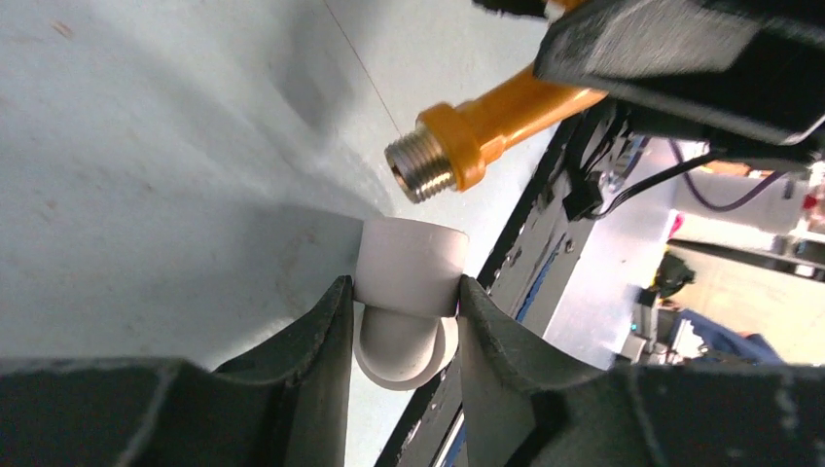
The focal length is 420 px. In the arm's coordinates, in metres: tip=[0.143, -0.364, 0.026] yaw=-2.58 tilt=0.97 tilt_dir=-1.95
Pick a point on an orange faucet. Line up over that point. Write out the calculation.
Orange faucet: pixel (439, 160)
Where the gripper would land: (366, 267)
Gap right in the image ≈ -0.004 m
Gap up in the image ≈ 0.048 m
Image right, in the arm's axes = (cos(yaw), sin(yaw)) = (cos(-2.58), sin(-2.58)) = (-0.846, -0.533)
Image up, in the arm's axes = (-sin(yaw), cos(yaw)) = (0.533, -0.846)
Move = gap right · image right + gap up · image up = -0.004 · (-0.846, -0.533) + 0.048 · (0.533, -0.846) = (0.029, -0.038) m
Target = tip + move = (0.143, -0.364) + (0.029, -0.038) = (0.172, -0.402) m
Length of the move = √(0.029² + (-0.038)²) = 0.048 m
Lined up before moving (within 0.02 m)? 0.048 ≥ 0.02, so no
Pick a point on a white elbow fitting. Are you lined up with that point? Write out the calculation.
White elbow fitting: pixel (413, 252)
Where the gripper would land: (366, 267)
Gap right in the image ≈ -0.010 m (as if seen from straight overhead; perspective puts the point's pixel right of the landing spot)
Gap up in the image ≈ 0.019 m
Image right, in the arm's axes = (cos(yaw), sin(yaw)) = (cos(-2.58), sin(-2.58)) = (-0.846, -0.533)
Image up, in the arm's axes = (-sin(yaw), cos(yaw)) = (0.533, -0.846)
Move = gap right · image right + gap up · image up = -0.010 · (-0.846, -0.533) + 0.019 · (0.533, -0.846) = (0.019, -0.011) m
Target = tip + move = (0.143, -0.364) + (0.019, -0.011) = (0.162, -0.375) m
Length of the move = √(0.019² + (-0.011)²) = 0.022 m
Lined up (within 0.02 m)? 0.022 ≥ 0.02, so no
